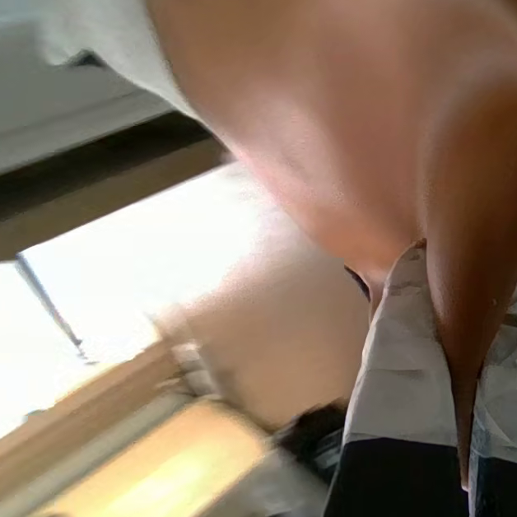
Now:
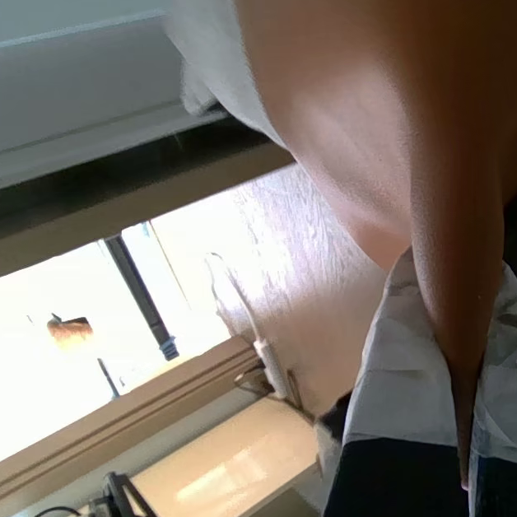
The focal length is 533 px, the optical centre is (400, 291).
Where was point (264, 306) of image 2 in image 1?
[196, 307]
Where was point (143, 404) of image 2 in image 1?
[67, 417]
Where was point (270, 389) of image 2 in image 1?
[207, 391]
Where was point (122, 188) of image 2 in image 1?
[35, 197]
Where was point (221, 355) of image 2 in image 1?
[149, 358]
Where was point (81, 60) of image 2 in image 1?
out of view
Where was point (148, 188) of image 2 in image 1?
[66, 197]
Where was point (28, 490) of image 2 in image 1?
out of view
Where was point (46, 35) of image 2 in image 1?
out of view
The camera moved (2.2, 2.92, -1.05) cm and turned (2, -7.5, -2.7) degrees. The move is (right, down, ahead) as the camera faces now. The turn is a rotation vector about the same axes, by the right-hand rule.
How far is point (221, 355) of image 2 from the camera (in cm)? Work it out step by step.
In image 1: (149, 358)
Lens distortion: small
Corrected for the turn = (149, 358) rotated by (-2, 7.5, 2.7) degrees = (226, 363)
Shift in y = 363 - 355 = 8 px, too small to triangulate
Depth by eye ~ 192.8 cm
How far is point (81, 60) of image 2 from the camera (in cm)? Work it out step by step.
In image 1: out of view, so can't triangulate
Depth by eye ~ 53.0 cm
